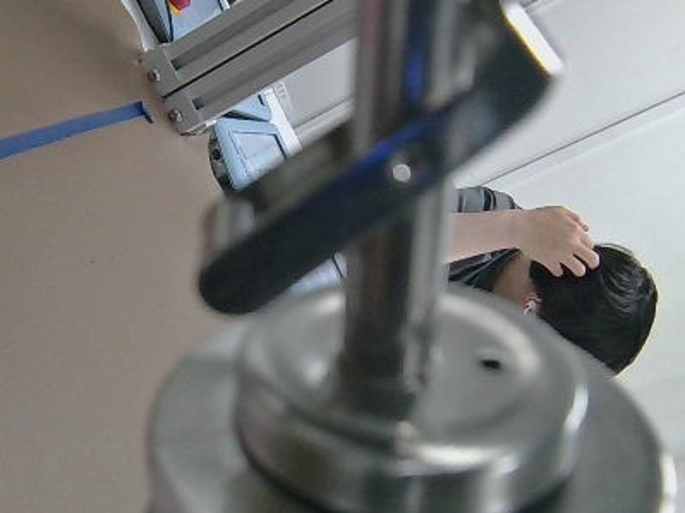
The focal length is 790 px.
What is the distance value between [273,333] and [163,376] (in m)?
0.319

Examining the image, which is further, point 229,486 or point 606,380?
point 606,380

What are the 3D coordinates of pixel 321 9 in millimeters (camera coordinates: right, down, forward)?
(-15, -170, 556)

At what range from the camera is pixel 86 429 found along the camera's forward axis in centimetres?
36.8

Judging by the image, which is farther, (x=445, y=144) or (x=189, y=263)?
(x=189, y=263)

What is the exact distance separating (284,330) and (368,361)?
0.063 ft

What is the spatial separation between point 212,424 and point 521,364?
0.187 ft

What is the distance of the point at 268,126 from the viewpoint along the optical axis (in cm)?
109.0

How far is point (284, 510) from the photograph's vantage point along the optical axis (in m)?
0.126

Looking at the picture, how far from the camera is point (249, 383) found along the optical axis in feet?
0.452

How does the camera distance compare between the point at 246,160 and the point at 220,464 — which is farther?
the point at 246,160

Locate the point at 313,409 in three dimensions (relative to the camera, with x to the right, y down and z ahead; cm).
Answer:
(-0.5, 2.5, 13.0)

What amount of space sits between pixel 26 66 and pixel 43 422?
223 mm

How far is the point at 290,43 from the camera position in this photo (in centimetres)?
56.6

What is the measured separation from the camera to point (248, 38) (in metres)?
0.569

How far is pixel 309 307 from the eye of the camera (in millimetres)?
158

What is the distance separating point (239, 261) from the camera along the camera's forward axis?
0.132 m

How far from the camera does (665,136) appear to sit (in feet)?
7.875

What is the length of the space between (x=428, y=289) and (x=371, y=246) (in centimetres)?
1.3

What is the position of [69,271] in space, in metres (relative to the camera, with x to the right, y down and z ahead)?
(-0.143, 0.008, 0.408)

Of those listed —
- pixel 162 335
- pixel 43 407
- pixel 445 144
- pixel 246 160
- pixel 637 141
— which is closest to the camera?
pixel 445 144

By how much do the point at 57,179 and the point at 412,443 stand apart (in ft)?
1.182

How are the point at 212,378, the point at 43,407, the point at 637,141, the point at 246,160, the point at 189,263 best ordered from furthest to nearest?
the point at 637,141, the point at 246,160, the point at 189,263, the point at 43,407, the point at 212,378
